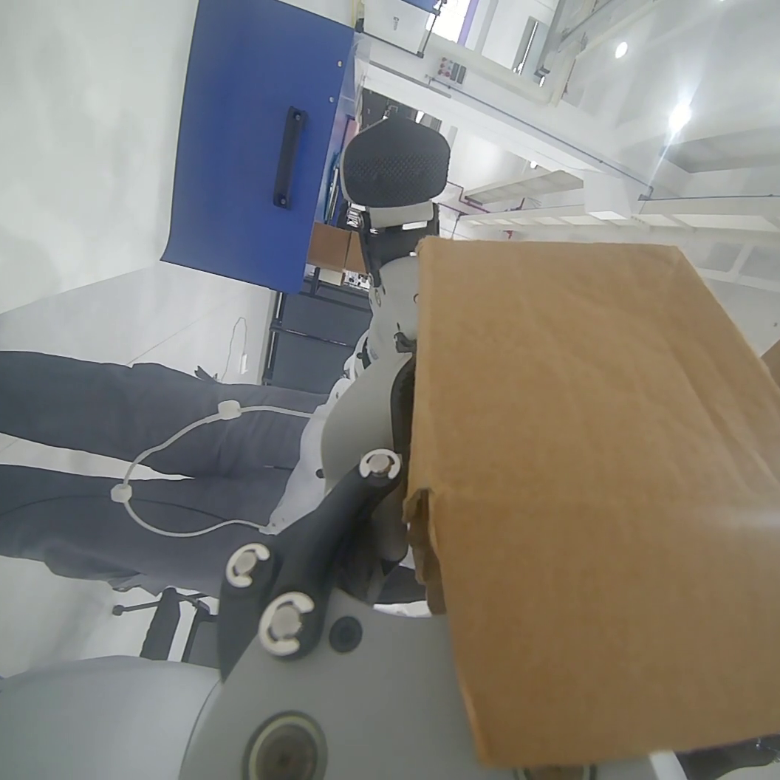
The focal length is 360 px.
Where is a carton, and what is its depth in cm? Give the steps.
Location: (617, 414)
Edge pixels: (602, 243), (642, 755)
Span in the image = √((642 − 602)² + (755 − 243)²) = 514 px
Real span ≈ 12.2 cm
Depth = focal length × real span / span in the image = 360 × 12.2 / 514 = 8.5 cm
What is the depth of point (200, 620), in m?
2.08
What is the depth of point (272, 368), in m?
3.89
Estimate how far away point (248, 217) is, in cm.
54.3
